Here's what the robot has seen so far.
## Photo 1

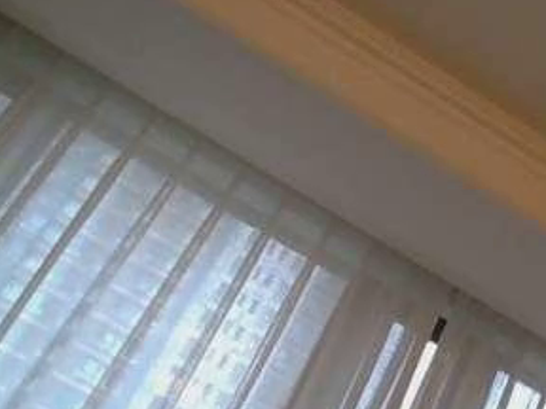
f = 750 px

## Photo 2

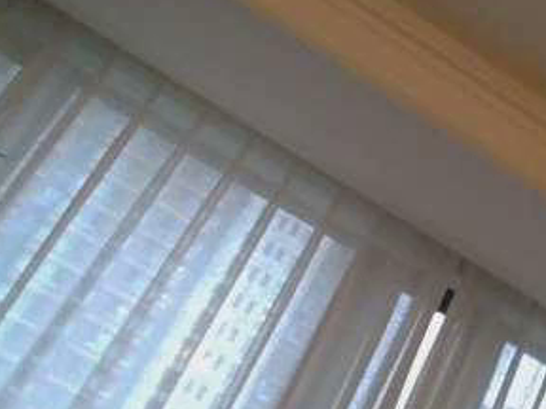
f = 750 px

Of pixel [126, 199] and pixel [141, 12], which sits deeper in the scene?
pixel [126, 199]

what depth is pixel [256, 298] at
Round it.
2.7 metres

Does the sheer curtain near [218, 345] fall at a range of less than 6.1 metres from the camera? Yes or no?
yes

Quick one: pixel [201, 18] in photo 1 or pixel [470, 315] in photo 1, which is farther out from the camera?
pixel [470, 315] in photo 1

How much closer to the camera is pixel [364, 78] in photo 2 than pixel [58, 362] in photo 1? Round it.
0.5 metres

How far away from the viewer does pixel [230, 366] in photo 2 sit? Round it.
2.6 metres

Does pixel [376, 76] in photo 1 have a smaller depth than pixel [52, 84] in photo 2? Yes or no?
yes

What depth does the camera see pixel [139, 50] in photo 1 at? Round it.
2.3 metres

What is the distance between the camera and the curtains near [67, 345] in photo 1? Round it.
2.5 metres

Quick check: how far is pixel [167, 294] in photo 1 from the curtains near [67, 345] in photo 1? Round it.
0.4 metres

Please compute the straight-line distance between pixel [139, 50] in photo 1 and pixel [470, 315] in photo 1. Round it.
1.6 metres

